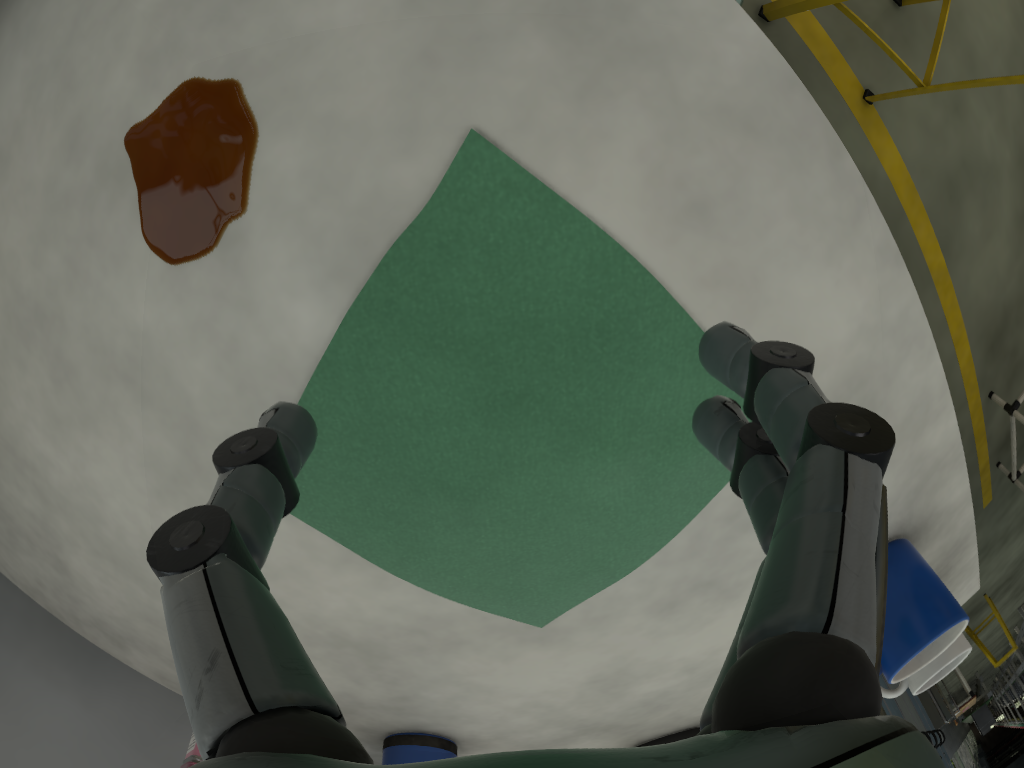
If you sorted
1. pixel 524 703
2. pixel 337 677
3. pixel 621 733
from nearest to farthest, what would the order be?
pixel 337 677
pixel 524 703
pixel 621 733

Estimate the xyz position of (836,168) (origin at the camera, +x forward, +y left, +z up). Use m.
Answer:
(0.151, -0.137, 0.091)

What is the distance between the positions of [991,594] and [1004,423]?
3.086 meters

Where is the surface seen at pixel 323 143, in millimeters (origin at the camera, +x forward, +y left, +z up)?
(141, 66, 84)

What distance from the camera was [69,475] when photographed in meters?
0.204

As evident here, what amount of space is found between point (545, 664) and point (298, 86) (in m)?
0.367

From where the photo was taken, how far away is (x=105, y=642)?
0.307 m

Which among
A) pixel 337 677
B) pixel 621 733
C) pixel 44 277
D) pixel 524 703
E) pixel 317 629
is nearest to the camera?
pixel 44 277

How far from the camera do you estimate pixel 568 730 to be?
1.247 ft

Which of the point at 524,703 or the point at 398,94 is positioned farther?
the point at 524,703

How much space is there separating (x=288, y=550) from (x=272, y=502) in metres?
0.170

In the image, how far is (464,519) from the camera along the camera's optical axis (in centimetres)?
22.4

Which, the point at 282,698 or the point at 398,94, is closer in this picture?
the point at 282,698

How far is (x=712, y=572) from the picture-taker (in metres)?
0.263

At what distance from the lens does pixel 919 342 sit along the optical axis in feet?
0.636

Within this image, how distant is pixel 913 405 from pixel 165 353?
1.325 feet

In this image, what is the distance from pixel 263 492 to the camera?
9.3 cm

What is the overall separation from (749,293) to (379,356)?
0.503 feet

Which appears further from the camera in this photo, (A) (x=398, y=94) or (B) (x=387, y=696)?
(B) (x=387, y=696)

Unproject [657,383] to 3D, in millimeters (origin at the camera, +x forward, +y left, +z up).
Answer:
(194, -62, 0)

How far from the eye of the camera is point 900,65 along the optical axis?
1.876ft

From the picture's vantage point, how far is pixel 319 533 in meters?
0.227

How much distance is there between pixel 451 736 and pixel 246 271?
0.449m
